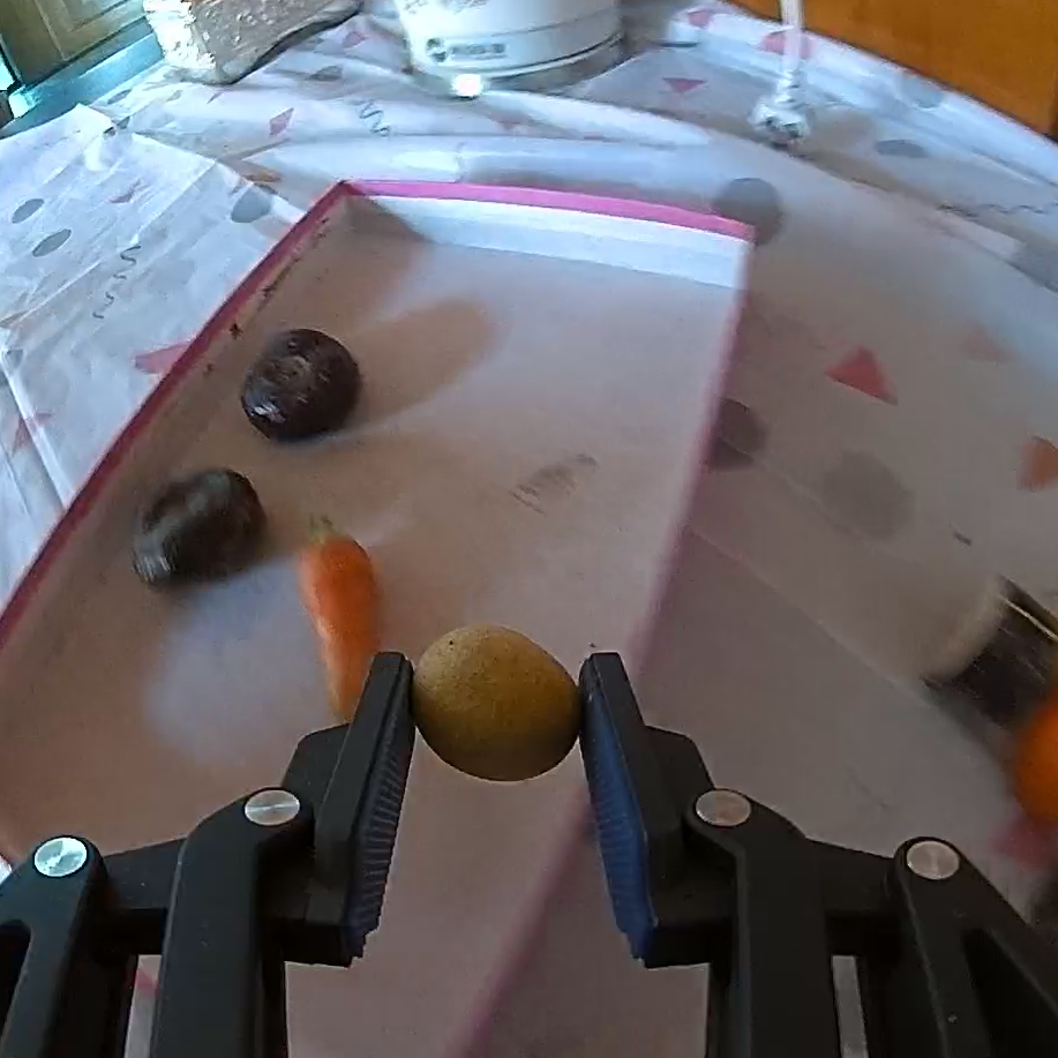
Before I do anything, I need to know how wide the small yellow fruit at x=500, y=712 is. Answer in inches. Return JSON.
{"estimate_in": 1.1}
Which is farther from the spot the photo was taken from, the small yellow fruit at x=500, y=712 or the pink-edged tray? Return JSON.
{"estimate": "pink-edged tray"}
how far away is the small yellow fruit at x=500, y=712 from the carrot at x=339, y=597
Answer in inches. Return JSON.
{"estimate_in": 3.8}
